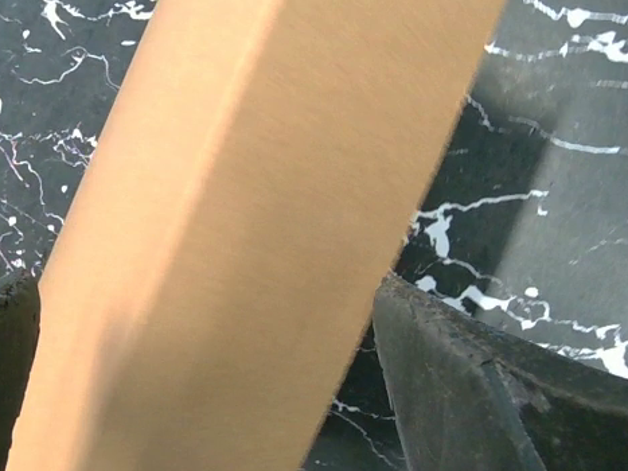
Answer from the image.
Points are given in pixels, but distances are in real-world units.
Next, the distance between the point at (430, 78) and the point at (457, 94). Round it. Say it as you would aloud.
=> One centimetre
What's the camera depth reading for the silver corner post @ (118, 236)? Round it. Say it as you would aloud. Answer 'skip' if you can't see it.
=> skip
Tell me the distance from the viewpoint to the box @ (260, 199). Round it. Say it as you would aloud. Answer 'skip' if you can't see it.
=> Thirteen centimetres
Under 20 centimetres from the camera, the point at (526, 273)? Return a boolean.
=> False
